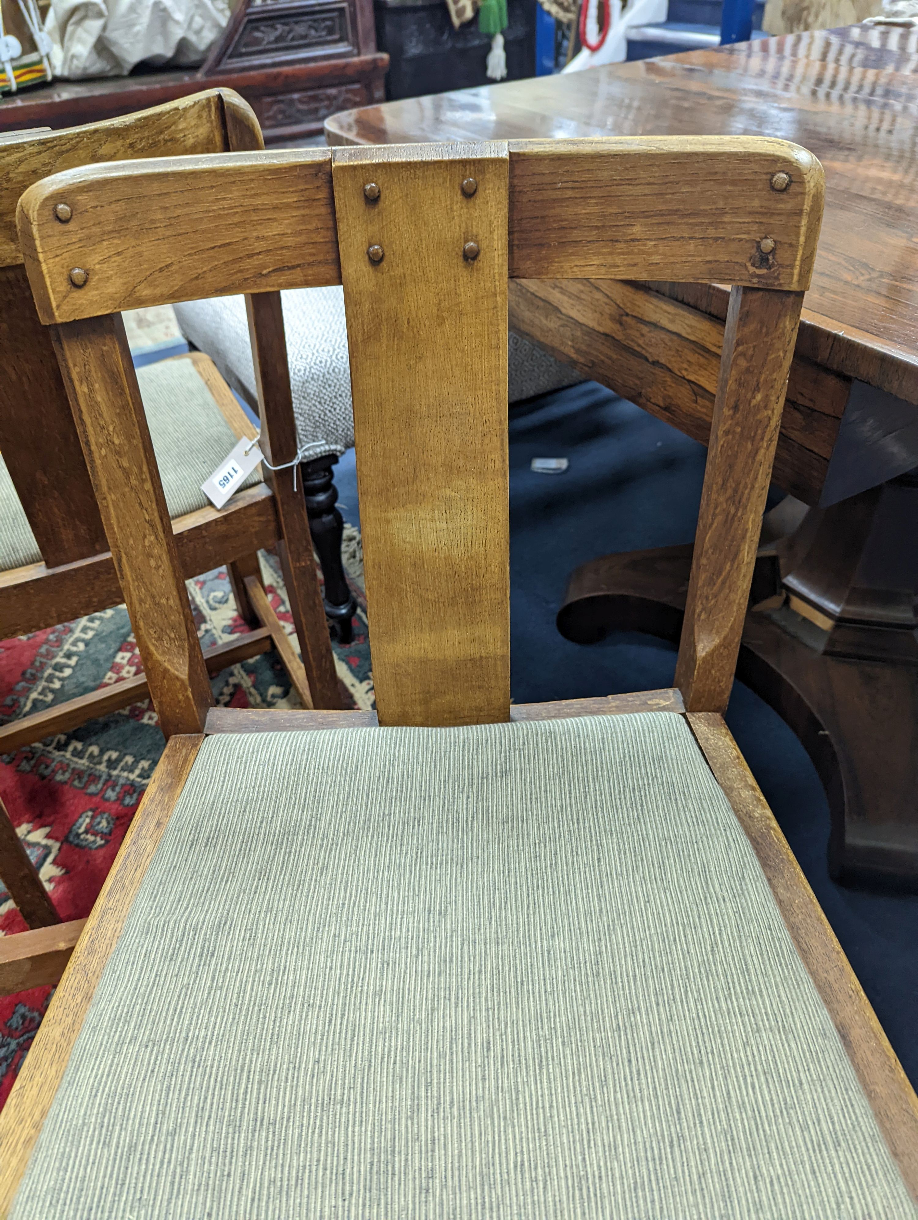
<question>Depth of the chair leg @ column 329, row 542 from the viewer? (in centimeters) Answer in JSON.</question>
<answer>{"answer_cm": 144.3}</answer>
